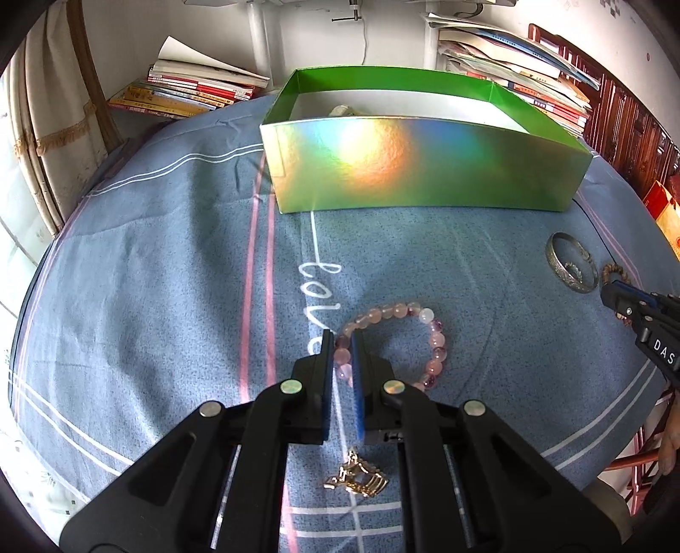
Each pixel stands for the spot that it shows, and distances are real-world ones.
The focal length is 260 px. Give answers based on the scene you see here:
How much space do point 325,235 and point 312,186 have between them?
1.40 inches

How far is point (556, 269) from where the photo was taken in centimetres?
14.9

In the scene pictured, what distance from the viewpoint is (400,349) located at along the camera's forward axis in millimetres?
129

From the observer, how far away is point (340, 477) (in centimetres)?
8.4

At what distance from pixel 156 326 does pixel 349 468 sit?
144mm

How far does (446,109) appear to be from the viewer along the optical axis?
0.948ft

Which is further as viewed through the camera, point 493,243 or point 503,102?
point 503,102

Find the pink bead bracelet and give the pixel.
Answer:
[434,336]

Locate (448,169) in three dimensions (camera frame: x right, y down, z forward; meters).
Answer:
(0.075, -0.069, 0.161)

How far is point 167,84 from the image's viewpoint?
29.8 cm

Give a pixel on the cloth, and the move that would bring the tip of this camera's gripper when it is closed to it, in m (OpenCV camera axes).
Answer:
[149, 298], offset (-0.138, -0.014, 0.022)

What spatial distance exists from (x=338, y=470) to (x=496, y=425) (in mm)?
78

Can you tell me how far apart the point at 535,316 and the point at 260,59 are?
0.575 meters

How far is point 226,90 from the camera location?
352 mm

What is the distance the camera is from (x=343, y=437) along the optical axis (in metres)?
0.104

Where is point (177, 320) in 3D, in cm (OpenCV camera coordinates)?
(-10.4, 3.3, 14.2)

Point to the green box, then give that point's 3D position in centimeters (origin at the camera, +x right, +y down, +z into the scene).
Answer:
[425,170], at (5.9, -6.8, 16.2)

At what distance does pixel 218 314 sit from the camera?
14.4 centimetres

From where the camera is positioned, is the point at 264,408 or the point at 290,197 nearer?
the point at 264,408
